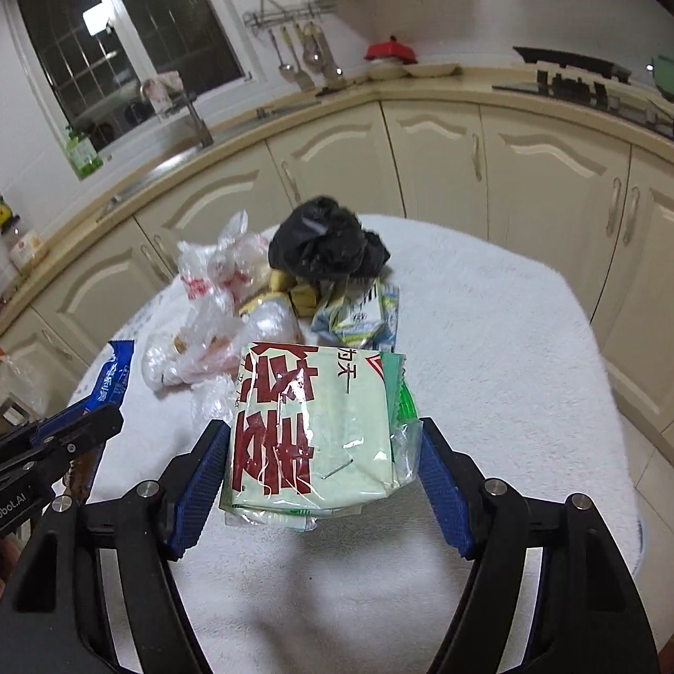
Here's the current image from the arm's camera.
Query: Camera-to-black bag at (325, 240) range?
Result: 19.5 centimetres
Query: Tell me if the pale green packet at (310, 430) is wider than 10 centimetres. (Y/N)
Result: N
